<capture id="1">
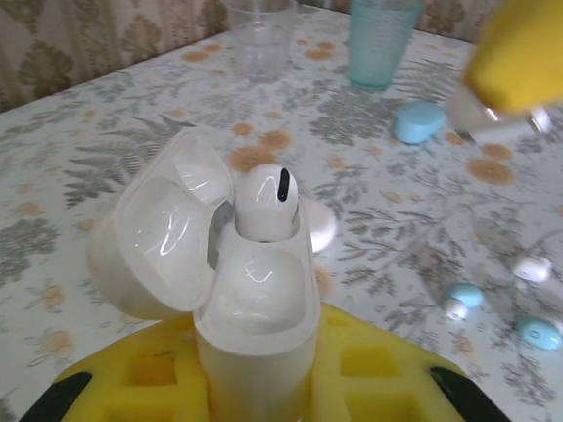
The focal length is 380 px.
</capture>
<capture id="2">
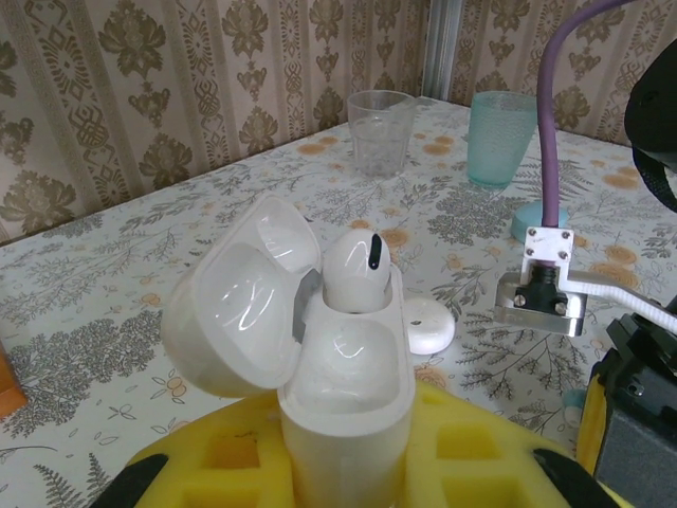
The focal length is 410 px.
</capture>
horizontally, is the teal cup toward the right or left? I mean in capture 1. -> right
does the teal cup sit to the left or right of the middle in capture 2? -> right
